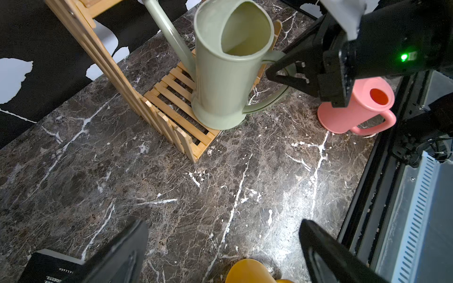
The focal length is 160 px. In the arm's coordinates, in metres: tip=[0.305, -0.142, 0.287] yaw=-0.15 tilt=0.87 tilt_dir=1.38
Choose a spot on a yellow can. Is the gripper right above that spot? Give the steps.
Yellow can: at (247, 269)
Spot straight below the gripper: (217, 214)
Error right in the picture ~ 0.053 m
Error up in the picture ~ -0.080 m
Picture right, in the arm's axes = (cos(yaw), sin(yaw)) = (cos(-0.15), sin(-0.15)) = (0.989, -0.149)
Picture up, in the arm's axes = (-sin(yaw), cos(yaw)) = (0.149, 0.989)
Move = error right * picture right + error up * picture up = 0.053 * (0.989, -0.149) + (-0.080) * (0.149, 0.989) = (0.040, -0.087) m
Target = tip + move = (0.305, -0.142) + (0.040, -0.087) = (0.345, -0.229) m
Length of the move = sqrt(0.040**2 + (-0.087)**2) = 0.096 m
Lined up (within 0.02 m)? 0.096 >= 0.02, so no
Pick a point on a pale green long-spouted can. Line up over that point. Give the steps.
Pale green long-spouted can: at (220, 81)
Spot straight below the gripper: (217, 214)
Error right in the picture ~ 0.002 m
Error up in the picture ~ 0.177 m
Picture right, in the arm's axes = (cos(yaw), sin(yaw)) = (cos(-0.15), sin(-0.15)) = (0.989, -0.149)
Picture up, in the arm's axes = (-sin(yaw), cos(yaw)) = (0.149, 0.989)
Move = error right * picture right + error up * picture up = 0.002 * (0.989, -0.149) + 0.177 * (0.149, 0.989) = (0.028, 0.175) m
Target = tip + move = (0.305, -0.142) + (0.028, 0.175) = (0.333, 0.033) m
Length of the move = sqrt(0.028**2 + 0.175**2) = 0.177 m
Already lined up (within 0.02 m)? 0.177 >= 0.02, so no
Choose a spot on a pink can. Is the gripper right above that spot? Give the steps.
Pink can: at (356, 105)
Spot straight below the gripper: (217, 214)
Error right in the picture ~ 0.293 m
Error up in the picture ~ 0.199 m
Picture right, in the arm's axes = (cos(yaw), sin(yaw)) = (cos(-0.15), sin(-0.15)) = (0.989, -0.149)
Picture up, in the arm's axes = (-sin(yaw), cos(yaw)) = (0.149, 0.989)
Move = error right * picture right + error up * picture up = 0.293 * (0.989, -0.149) + 0.199 * (0.149, 0.989) = (0.319, 0.153) m
Target = tip + move = (0.305, -0.142) + (0.319, 0.153) = (0.624, 0.011) m
Length of the move = sqrt(0.319**2 + 0.153**2) = 0.354 m
Lined up (within 0.02 m)? 0.354 >= 0.02, so no
